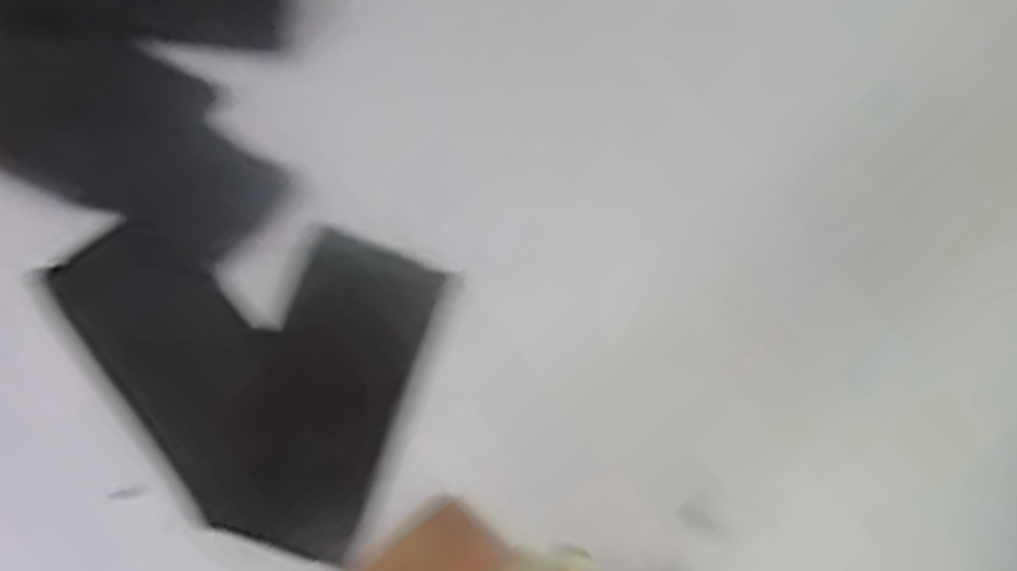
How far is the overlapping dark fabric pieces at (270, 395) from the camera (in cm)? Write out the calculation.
Endpoints: (41, 278), (398, 410)
Actual size ≈ 13.2 cm
Apparent size = √((398 − 41)² + (410 − 278)²) = 381 px
Focal length ≈ 1400 px
Distance = focal length × actual size / apparent size = 1400 × 13.2 / 381 = 48.5 cm
